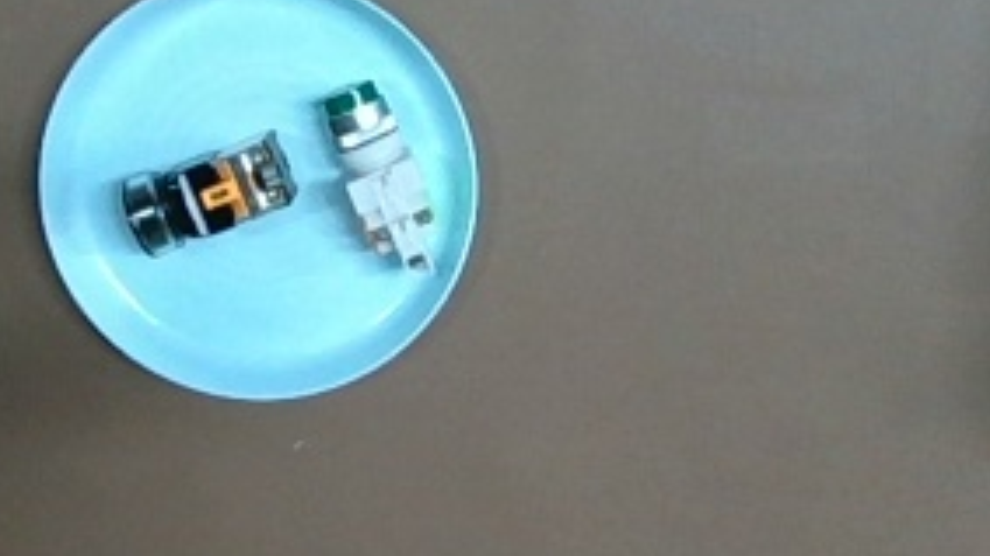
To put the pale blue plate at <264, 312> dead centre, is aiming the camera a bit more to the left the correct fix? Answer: yes
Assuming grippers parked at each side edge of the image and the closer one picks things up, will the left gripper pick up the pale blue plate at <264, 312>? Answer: yes
